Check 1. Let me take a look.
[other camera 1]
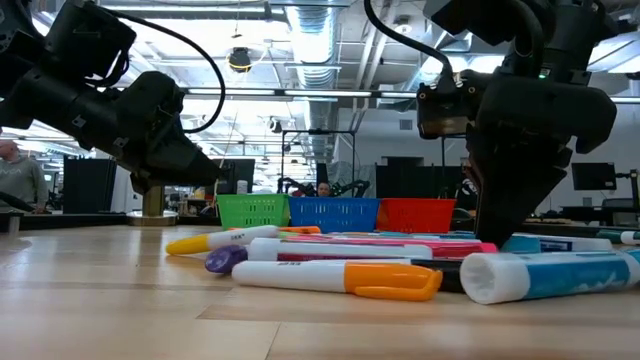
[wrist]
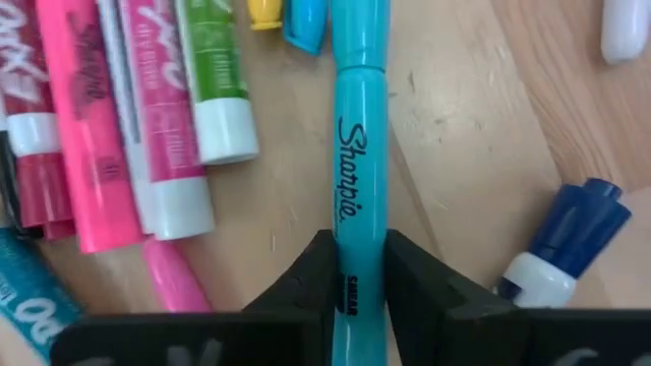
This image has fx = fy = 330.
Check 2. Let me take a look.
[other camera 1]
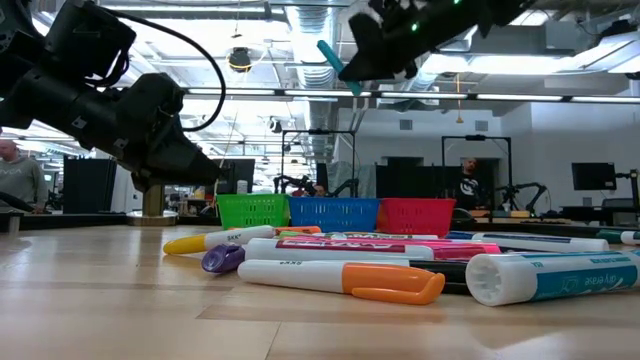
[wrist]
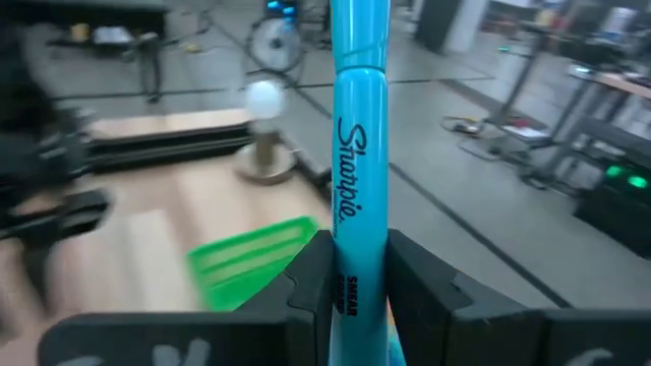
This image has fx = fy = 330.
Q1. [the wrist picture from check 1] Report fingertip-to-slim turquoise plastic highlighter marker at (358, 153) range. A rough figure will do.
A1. 3 cm

